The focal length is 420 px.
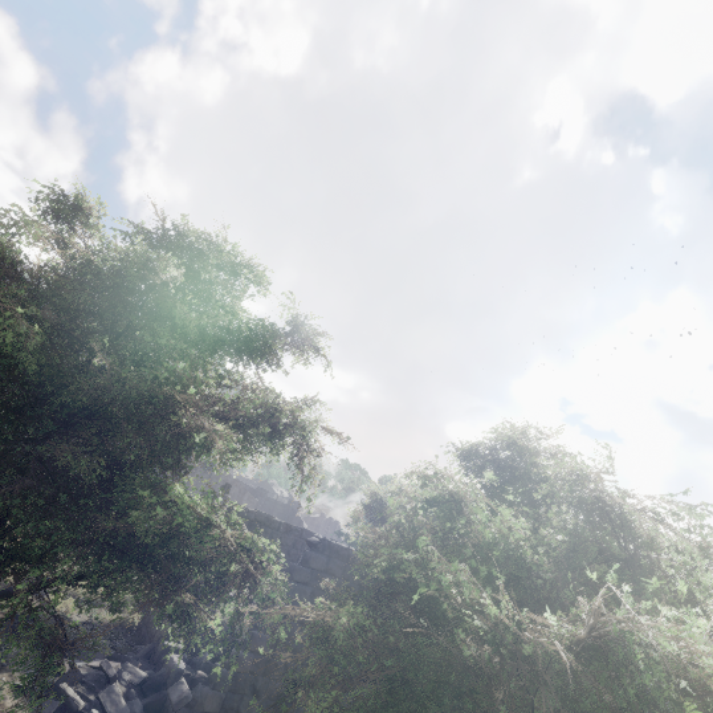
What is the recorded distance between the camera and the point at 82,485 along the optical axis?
22.3 ft

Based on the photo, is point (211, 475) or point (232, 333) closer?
point (232, 333)

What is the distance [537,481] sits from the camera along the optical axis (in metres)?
7.34

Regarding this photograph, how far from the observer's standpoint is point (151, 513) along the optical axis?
15.5ft

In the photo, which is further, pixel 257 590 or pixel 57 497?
pixel 57 497

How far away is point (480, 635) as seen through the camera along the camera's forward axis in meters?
2.21

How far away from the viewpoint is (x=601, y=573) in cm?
380

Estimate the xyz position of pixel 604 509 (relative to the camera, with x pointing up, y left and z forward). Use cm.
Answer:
(-155, -254, 429)

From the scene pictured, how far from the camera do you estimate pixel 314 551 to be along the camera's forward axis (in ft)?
39.8

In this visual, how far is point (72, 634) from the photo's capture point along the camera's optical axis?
1205 centimetres

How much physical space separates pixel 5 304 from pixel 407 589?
7.24 metres

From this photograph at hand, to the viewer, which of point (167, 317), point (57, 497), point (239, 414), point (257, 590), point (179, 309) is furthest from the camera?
point (239, 414)

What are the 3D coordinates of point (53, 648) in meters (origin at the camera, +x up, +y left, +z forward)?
(-3.74, 3.88, 5.95)

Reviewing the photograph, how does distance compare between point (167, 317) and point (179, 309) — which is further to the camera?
point (167, 317)

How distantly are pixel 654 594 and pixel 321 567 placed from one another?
10.1 metres

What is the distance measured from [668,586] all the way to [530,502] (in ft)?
14.3

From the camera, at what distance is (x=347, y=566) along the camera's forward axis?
12573mm

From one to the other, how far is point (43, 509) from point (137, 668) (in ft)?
26.6

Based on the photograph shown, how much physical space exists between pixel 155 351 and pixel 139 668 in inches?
356

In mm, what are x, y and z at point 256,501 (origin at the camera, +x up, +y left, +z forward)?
(-15250, 10455, 46718)

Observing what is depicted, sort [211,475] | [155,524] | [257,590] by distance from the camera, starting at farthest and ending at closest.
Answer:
1. [211,475]
2. [155,524]
3. [257,590]

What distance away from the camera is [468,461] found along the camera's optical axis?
9.47m

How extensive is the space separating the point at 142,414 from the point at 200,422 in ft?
2.29
